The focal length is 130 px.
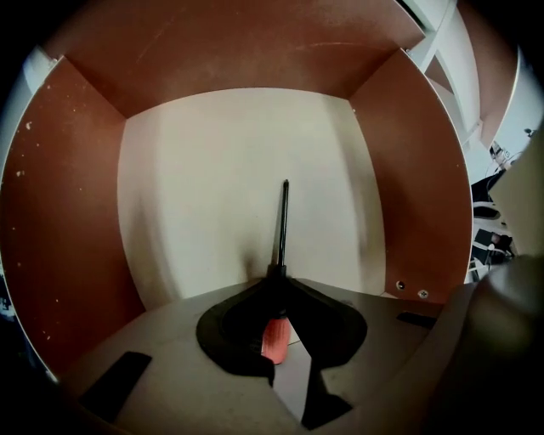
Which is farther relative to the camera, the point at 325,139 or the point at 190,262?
the point at 325,139

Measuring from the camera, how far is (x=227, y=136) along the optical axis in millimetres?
93

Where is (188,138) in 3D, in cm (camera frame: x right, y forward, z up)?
(-7.2, 8.6, 6.6)

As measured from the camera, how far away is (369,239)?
11.9 centimetres

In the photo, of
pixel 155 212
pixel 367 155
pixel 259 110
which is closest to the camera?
pixel 155 212

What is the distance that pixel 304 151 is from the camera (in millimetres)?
107

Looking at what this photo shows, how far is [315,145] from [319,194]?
0.156 feet

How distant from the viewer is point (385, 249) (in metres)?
0.123

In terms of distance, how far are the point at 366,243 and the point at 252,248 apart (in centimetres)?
11.6

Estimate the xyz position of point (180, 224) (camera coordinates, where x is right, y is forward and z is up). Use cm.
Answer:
(-7.1, 8.4, -0.6)

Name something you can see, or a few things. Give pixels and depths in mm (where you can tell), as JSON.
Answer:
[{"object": "drawer", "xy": [72, 213]}, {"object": "screwdriver", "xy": [282, 222], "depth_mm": 102}]

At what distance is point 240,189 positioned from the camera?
0.095m

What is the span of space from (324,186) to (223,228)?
0.092 m

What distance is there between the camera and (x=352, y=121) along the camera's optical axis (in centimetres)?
11.9

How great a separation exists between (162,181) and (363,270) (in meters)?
0.206

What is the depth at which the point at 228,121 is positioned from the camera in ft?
0.307

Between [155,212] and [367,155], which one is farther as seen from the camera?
[367,155]

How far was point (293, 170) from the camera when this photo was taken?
0.104 metres
